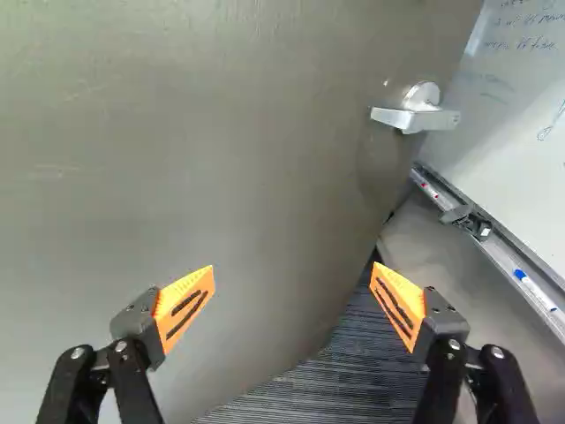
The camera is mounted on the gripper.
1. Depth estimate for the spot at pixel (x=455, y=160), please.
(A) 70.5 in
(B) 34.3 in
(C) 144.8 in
(B) 34.3 in
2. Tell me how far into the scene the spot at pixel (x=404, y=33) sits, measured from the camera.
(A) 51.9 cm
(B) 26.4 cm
(B) 26.4 cm
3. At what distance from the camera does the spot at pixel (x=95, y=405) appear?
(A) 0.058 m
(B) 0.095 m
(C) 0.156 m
(B) 0.095 m
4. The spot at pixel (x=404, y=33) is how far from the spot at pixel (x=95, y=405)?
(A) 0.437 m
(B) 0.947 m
(A) 0.437 m
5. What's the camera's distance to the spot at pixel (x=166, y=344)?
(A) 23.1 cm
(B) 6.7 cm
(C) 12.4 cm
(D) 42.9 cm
(C) 12.4 cm
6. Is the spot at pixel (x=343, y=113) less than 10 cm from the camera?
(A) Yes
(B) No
(B) No
